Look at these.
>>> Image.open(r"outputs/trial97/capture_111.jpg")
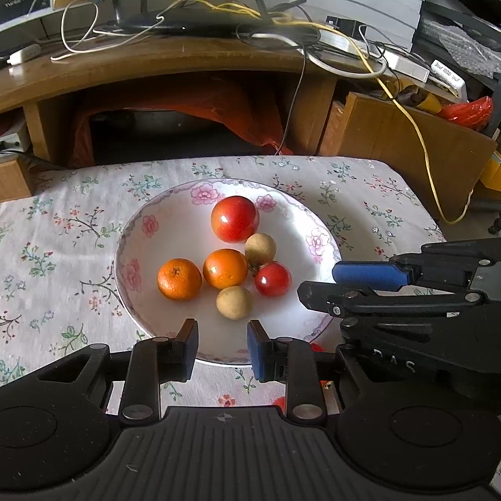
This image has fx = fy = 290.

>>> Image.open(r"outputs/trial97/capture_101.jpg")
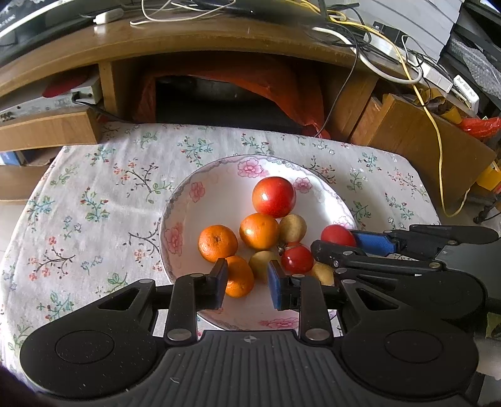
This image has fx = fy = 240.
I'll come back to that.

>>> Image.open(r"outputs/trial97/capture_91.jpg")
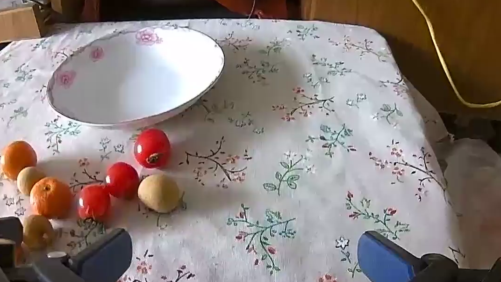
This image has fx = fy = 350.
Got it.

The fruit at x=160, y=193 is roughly 0.03 m across.
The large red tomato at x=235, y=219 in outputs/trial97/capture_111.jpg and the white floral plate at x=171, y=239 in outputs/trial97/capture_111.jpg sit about 0.06 m from each other.
